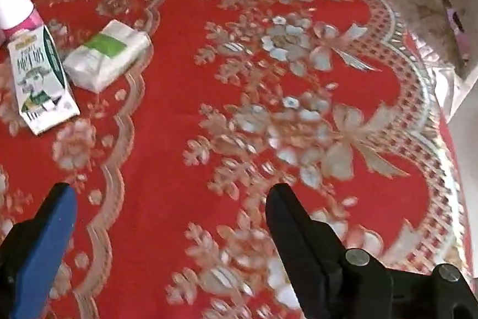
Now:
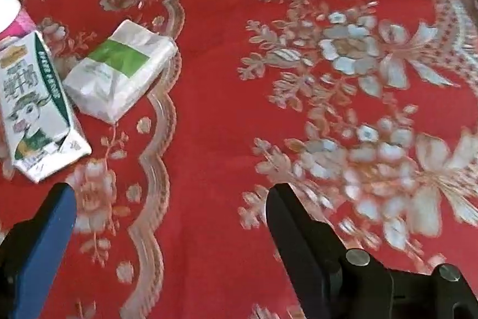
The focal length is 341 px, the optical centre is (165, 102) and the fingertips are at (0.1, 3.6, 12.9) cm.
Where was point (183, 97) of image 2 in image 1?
[151, 75]
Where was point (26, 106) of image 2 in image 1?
[34, 75]
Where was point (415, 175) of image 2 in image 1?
[330, 133]
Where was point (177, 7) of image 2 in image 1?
[154, 13]
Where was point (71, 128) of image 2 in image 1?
[65, 92]
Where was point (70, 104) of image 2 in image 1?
[66, 77]
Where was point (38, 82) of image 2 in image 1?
[44, 60]
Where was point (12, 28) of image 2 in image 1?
[26, 22]
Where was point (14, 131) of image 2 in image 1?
[22, 92]
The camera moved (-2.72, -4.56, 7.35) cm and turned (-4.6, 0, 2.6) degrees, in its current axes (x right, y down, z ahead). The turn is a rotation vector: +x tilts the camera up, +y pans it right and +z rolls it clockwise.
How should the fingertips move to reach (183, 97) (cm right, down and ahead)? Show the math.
Same point in image 1: (151, 75)
Lens distortion: small
Corrected for the turn = (151, 75) rotated by (4.6, 0, -2.6) degrees = (149, 48)
Parallax in y = 48 - 97 = -49 px
Pixels from centre = 48 - 102 = -54 px
Depth = (focal length × move down - pixels from centre × move ahead) / parallax = (341 × (-4.56) - (-54) × 7.35) / (-49) = (-1554.96 - (-396.9)) / (-49) = -1158.06 / (-49) = 23.6 cm
Right of the camera = (x - centre x) × depth / focal length = (183 - 165) × 23.6 / 341 = 1.2 cm
Down from the camera = (y - centre y) × depth / focal length = (97 - 102) × 23.6 / 341 = -0.3 cm
From the fingertips = (right, down, depth) - fingertips = (1.2, -0.3, 23.6) - (0.1, 3.6, 12.9) = (1.1, -3.9, 10.7) cm
Would closing now pinch that exact spot? no
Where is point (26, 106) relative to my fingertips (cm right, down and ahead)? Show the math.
Same point in image 1: (34, 75)
Lens distortion: small
Corrected for the turn = (34, 75) rotated by (4.6, 0, -2.6) degrees = (31, 53)
Parallax in y = 53 - 106 = -53 px
Pixels from centre = 53 - 102 = -49 px
Depth = (focal length × move down - pixels from centre × move ahead) / parallax = (341 × (-4.56) - (-49) × 7.35) / (-53) = (-1554.96 - (-360.15)) / (-53) = -1194.81 / (-53) = 22.5 cm
Right of the camera ≈ -9.7 cm
Down from the camera ≈ 0.2 cm
From the fingertips = (right, down, depth) - fingertips = (-9.7, 0.2, 22.5) - (0.1, 3.6, 12.9) = (-9.8, -3.4, 9.6) cm
Would closing now pinch that exact spot? no
